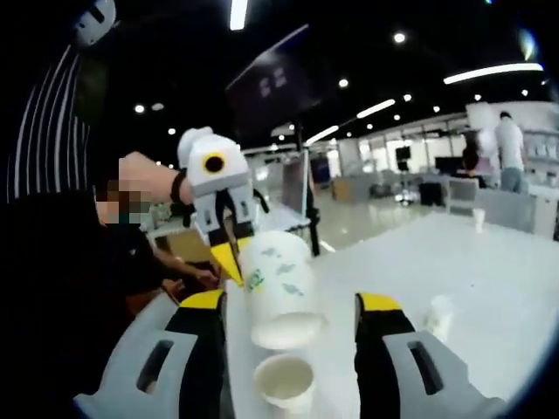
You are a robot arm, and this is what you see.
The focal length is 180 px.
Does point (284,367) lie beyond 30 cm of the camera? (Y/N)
N

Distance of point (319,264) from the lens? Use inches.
24.7 in

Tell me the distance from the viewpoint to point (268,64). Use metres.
0.550 m

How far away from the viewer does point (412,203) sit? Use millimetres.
4070 mm

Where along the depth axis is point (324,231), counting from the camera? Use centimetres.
350.9 cm

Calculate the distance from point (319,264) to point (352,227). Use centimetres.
303.0 cm

